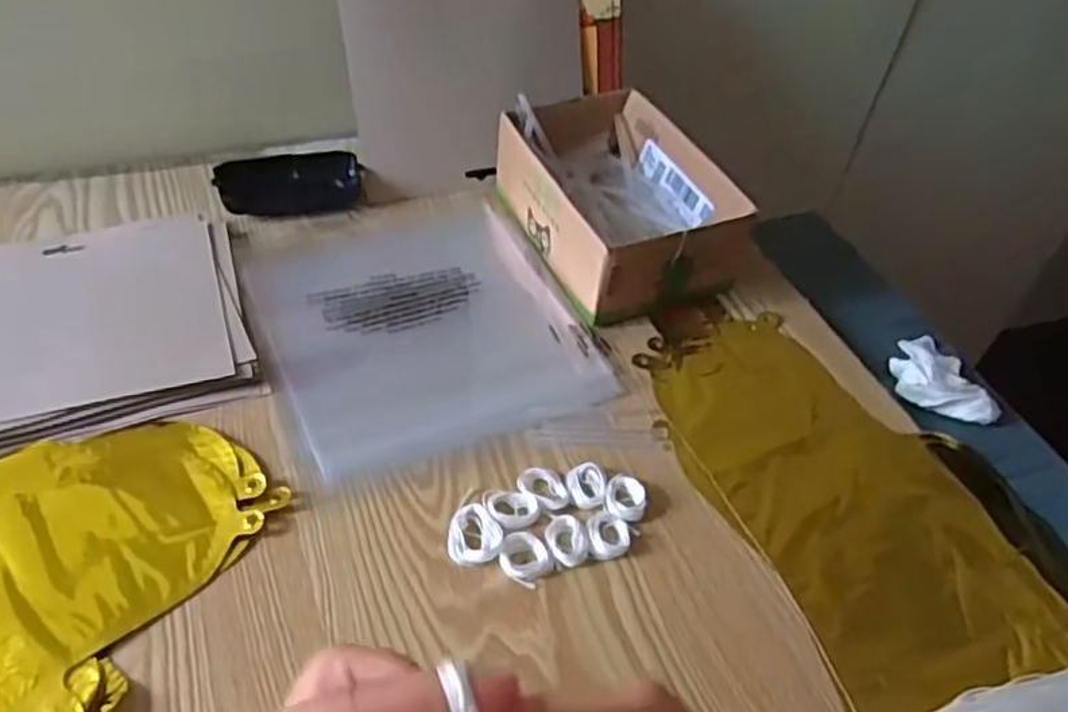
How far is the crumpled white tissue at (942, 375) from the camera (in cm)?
57.4
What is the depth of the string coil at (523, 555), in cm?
44.2
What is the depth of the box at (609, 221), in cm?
61.7
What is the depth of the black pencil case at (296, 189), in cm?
65.3
